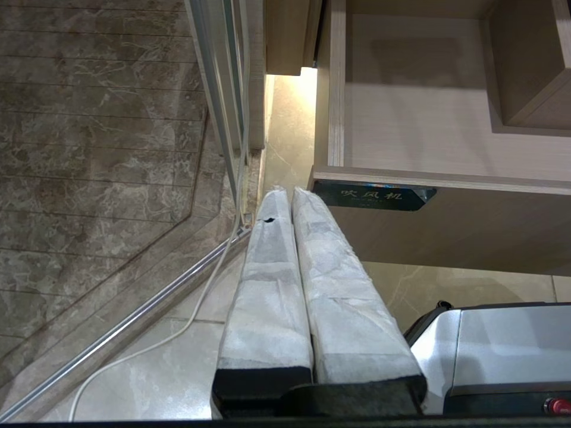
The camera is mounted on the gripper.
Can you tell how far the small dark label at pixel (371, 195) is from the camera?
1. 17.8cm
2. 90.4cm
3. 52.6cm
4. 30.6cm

4

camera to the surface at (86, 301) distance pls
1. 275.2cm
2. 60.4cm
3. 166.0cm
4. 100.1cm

2

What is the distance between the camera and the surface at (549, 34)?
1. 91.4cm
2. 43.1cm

2

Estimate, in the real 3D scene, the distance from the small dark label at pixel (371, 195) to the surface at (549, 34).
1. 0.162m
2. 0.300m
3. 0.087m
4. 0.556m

2

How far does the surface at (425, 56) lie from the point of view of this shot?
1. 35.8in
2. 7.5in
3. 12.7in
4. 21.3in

4

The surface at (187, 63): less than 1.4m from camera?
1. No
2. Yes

2

